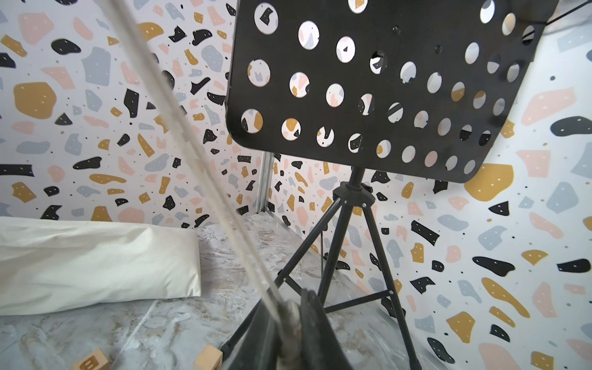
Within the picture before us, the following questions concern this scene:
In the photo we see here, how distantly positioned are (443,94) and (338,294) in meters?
0.429

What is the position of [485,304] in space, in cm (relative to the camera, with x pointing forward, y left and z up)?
(36.2, -33.9, -19.7)

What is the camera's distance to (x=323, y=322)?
7.2 cm

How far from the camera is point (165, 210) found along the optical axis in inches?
24.29

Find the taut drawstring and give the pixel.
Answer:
(203, 166)

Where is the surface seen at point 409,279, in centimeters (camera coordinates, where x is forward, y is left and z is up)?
(45.3, -25.7, -19.6)

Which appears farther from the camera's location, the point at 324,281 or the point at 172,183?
the point at 172,183

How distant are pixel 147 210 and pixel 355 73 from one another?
625mm

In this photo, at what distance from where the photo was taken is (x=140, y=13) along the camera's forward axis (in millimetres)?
449

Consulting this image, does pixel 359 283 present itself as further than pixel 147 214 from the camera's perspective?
No

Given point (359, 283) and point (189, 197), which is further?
point (189, 197)

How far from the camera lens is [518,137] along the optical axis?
31.8cm

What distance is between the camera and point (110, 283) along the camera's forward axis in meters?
0.357

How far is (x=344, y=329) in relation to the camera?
0.416 metres

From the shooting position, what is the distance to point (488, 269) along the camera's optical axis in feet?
1.167

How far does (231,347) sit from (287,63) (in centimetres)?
38.7

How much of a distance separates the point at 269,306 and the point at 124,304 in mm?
464

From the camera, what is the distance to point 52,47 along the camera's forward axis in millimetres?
391
